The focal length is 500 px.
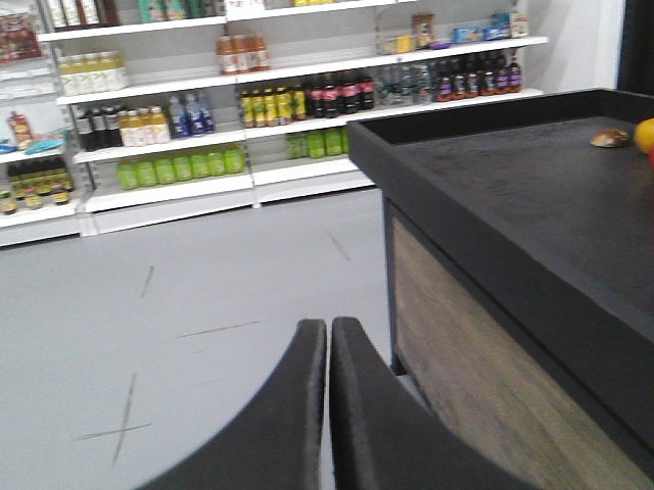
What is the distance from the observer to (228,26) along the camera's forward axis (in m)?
2.82

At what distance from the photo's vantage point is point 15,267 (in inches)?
95.60

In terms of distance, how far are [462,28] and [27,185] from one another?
104.73 inches

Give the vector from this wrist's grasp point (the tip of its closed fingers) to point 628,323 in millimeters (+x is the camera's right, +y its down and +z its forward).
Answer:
(260, 50, 317)

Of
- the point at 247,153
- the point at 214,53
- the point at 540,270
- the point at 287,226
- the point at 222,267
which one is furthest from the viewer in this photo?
the point at 247,153

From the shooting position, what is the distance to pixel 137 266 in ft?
7.58

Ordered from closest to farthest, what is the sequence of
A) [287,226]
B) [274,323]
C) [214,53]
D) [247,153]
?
[274,323] < [287,226] < [214,53] < [247,153]

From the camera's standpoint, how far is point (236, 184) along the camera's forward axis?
281.8 centimetres

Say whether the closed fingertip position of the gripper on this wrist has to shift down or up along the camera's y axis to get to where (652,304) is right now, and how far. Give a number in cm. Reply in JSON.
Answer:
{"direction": "down", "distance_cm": 5.5}

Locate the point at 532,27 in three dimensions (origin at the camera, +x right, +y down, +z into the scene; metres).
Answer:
(1.291, -1.268, 3.175)

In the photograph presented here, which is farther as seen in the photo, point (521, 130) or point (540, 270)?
point (521, 130)

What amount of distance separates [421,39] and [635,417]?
111.80 inches

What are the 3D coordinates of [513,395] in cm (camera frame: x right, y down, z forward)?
(29.8, 26.4, 80.8)

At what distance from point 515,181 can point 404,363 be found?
641mm

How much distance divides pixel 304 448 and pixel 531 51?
11.869ft

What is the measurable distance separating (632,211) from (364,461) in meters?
0.88

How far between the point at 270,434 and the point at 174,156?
9.694 feet

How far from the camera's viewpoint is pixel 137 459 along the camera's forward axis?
1.28m

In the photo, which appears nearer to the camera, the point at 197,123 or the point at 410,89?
the point at 197,123

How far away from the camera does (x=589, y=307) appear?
19.00 inches

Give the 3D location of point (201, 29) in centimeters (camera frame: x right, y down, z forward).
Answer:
(-68.1, -110.8, 280.0)

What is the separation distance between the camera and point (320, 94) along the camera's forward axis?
9.381 feet

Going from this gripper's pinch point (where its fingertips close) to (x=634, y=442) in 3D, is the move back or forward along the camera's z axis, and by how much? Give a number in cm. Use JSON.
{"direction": "forward", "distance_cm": 42.2}

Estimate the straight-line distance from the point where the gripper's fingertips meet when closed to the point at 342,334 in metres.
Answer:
0.02

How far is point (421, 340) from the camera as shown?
1210mm

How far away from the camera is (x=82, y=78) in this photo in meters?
2.51

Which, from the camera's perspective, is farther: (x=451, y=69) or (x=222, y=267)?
(x=451, y=69)
